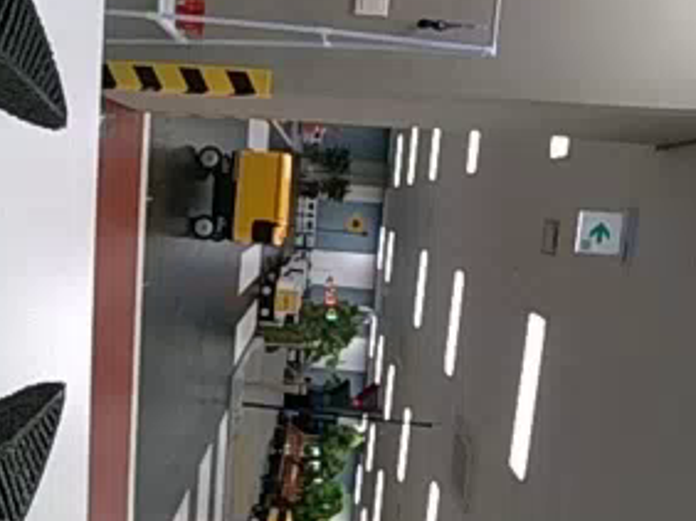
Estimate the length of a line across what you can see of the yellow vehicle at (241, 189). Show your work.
Real size ≈ 69.0 cm
Opposite edges: (238, 240), (245, 151)
Apparent size = √((245 − 238)² + (240 − 151)²) = 89 px
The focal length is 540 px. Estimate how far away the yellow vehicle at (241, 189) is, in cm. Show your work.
Distance from the camera = focal length × real size / apparent size = 540 × 69.0 / 89 = 418.7 cm
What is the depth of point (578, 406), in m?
3.302
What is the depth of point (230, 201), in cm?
432.5
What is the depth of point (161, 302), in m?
3.701
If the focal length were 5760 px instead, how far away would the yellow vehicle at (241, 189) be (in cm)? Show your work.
Distance from the camera = focal length × real size / apparent size = 5760 × 69.0 / 89 = 4465.6 cm
